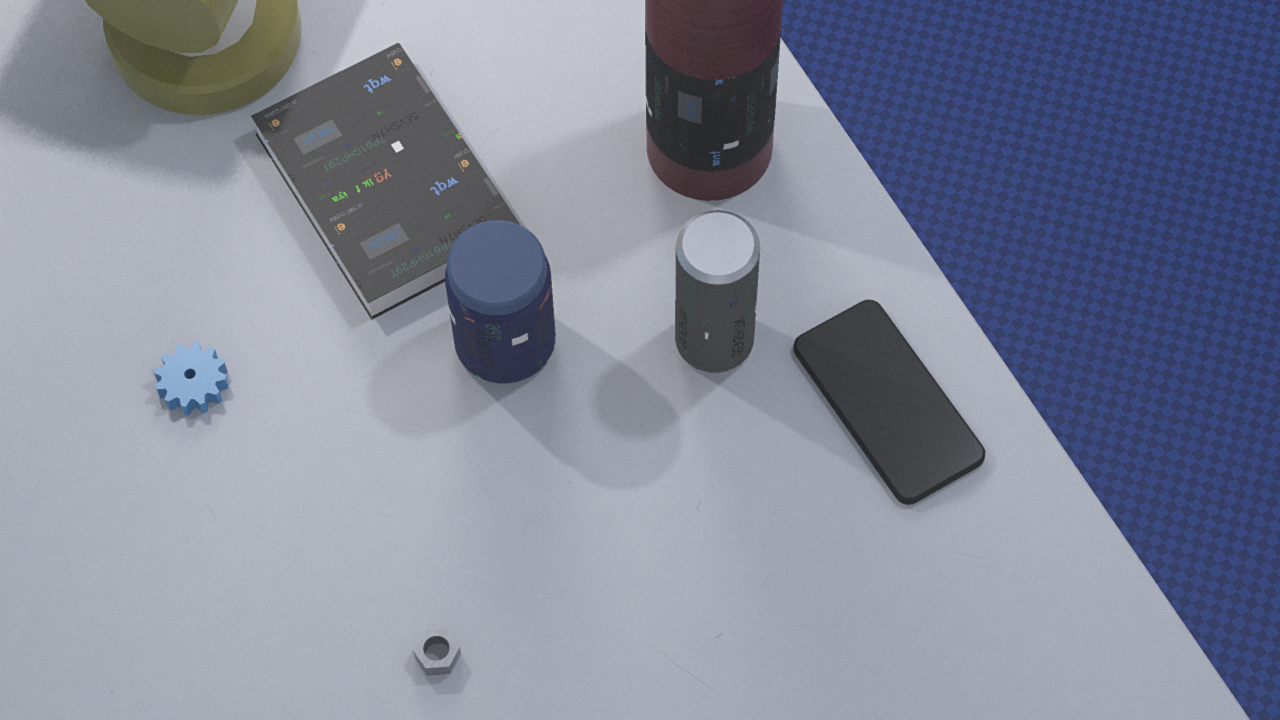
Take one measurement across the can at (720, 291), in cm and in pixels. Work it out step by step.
Physical span: about 5.1 cm
Edges: (675, 290), (756, 292)
Span in the image = sqrt((756 - 675)^2 + (292 - 290)^2) = 81 px
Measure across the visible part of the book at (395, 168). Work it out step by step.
Physical span: about 12.0 cm
Edges: (310, 222), (456, 130)
Span in the image = sqrt((456 - 310)^2 + (222 - 130)^2) = 173 px
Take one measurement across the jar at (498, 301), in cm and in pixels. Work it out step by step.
Physical span: about 6.7 cm
Edges: (448, 305), (552, 297)
Span in the image = sqrt((552 - 448)^2 + (305 - 297)^2) = 104 px
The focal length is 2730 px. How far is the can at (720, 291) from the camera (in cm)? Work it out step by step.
Depth = focal length * physical span / span in the image = 2730 * 5.1 / 81 = 171.9 cm
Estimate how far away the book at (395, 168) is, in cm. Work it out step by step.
Depth = focal length * physical span / span in the image = 2730 * 12.0 / 173 = 189.4 cm
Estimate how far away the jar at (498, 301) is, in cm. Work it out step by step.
Depth = focal length * physical span / span in the image = 2730 * 6.7 / 104 = 175.9 cm
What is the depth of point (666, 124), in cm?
181.4
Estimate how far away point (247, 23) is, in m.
1.90
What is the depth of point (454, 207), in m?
1.85
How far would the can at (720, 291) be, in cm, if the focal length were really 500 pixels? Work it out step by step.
Depth = focal length * physical span / span in the image = 500 * 5.1 / 81 = 31.5 cm
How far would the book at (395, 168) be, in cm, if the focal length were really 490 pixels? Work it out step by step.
Depth = focal length * physical span / span in the image = 490 * 12.0 / 173 = 34.0 cm
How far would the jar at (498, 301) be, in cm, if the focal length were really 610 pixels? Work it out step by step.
Depth = focal length * physical span / span in the image = 610 * 6.7 / 104 = 39.3 cm
